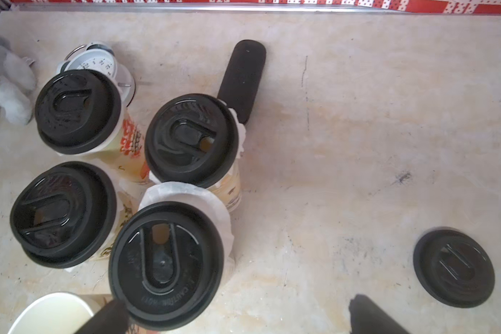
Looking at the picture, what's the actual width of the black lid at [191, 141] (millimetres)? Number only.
83

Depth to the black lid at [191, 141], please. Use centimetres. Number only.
21.5

